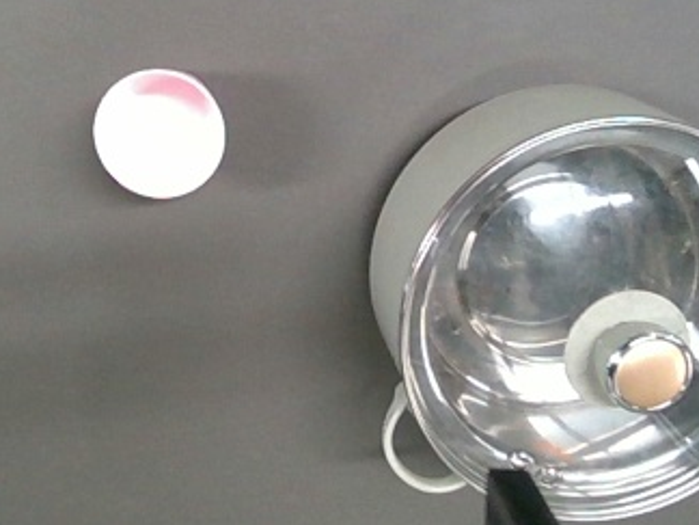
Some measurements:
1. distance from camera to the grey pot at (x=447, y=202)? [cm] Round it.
approx. 47 centimetres
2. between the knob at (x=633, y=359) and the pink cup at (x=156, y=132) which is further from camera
the pink cup
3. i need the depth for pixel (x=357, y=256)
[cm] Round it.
approx. 61 centimetres
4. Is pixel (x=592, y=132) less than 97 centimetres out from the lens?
yes
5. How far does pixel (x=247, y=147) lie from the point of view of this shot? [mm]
approx. 574 millimetres
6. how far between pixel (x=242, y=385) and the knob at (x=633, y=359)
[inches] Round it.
approx. 12 inches
